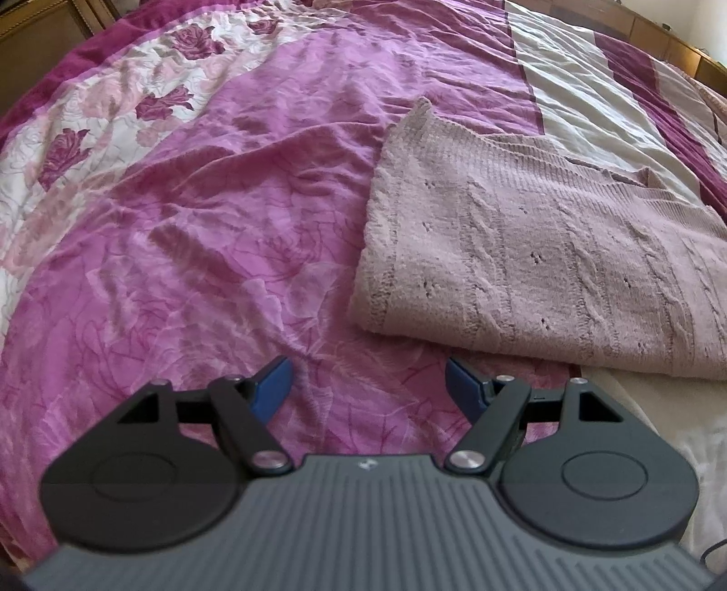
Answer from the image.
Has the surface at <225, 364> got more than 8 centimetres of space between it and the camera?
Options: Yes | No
Yes
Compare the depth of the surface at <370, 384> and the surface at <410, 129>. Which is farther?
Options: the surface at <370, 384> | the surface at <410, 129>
the surface at <410, 129>
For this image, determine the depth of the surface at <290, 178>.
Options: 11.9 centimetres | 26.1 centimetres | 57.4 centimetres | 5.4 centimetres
26.1 centimetres
